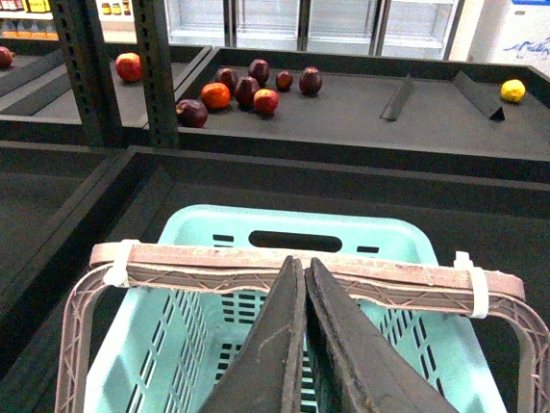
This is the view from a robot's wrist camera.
Q: How wide does the hand have to open to take the red fruit near (265,99)?
A. 72 millimeters B. 134 millimeters C. 249 millimeters D. 463 millimeters
A: A. 72 millimeters
Q: camera to the red fruit near (265,99) distance pls
A. 543 millimeters B. 122 millimeters C. 1147 millimeters D. 257 millimeters
A: C. 1147 millimeters
Q: Is the yellow fruit near (512,90) or is the mint slotted plastic basket the farther one from the camera?
A. the yellow fruit B. the mint slotted plastic basket
A: A. the yellow fruit
